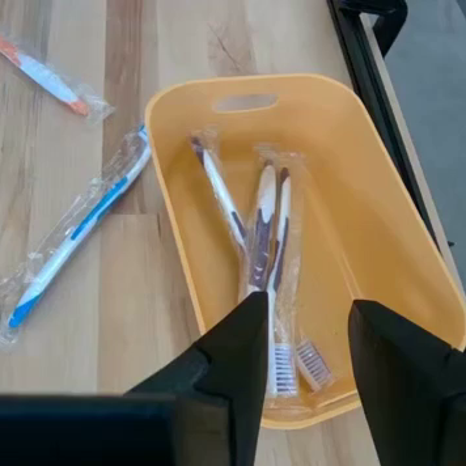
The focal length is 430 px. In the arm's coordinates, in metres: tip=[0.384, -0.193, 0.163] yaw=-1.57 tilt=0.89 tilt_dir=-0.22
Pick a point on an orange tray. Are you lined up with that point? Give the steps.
Orange tray: pixel (401, 197)
Going straight down, the gripper lands at: (213, 400)
Error right in the picture ≈ 0.098 m
Error up in the picture ≈ 0.112 m
Picture right, in the arm's axes = (cos(yaw), sin(yaw)) = (cos(-1.57), sin(-1.57)) = (0.001, -1.000)
Picture up, in the arm's axes = (-sin(yaw), cos(yaw)) = (1.000, 0.001)
Move = error right × picture right + error up × picture up = 0.098 × (0.001, -1.000) + 0.112 × (1.000, 0.001) = (0.112, -0.098) m
Goal = tip + move = (0.384, -0.193) + (0.112, -0.098) = (0.496, -0.291) m
Distance to move = √(0.112² + (-0.098)²) = 0.149 m
Lined up (within 0.02 m)? 0.149 ≥ 0.02, so no
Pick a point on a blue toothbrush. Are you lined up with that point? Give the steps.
Blue toothbrush: pixel (75, 236)
Going straight down, the gripper lands at: (213, 400)
Error right in the picture ≈ -0.098 m
Error up in the picture ≈ 0.096 m
Picture right, in the arm's axes = (cos(yaw), sin(yaw)) = (cos(-1.57), sin(-1.57)) = (0.001, -1.000)
Picture up, in the arm's axes = (-sin(yaw), cos(yaw)) = (1.000, 0.001)
Move = error right × picture right + error up × picture up = -0.098 × (0.001, -1.000) + 0.096 × (1.000, 0.001) = (0.096, 0.098) m
Goal = tip + move = (0.384, -0.193) + (0.096, 0.098) = (0.480, -0.095) m
Distance to move = √(0.096² + 0.098²) = 0.137 m
Lined up (within 0.02 m)? 0.137 ≥ 0.02, so no
